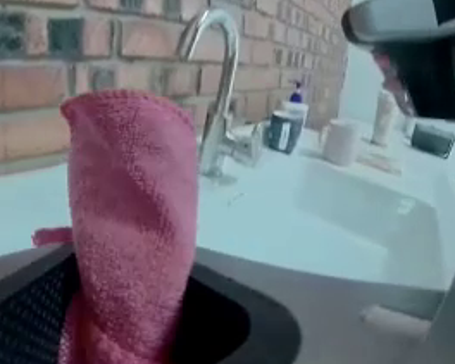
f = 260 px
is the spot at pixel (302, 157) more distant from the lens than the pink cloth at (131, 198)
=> Yes
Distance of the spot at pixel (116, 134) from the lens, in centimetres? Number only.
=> 7.1
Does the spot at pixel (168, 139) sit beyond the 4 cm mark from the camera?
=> Yes
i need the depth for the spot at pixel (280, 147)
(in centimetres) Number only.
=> 66.3
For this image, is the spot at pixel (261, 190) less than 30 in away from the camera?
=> Yes
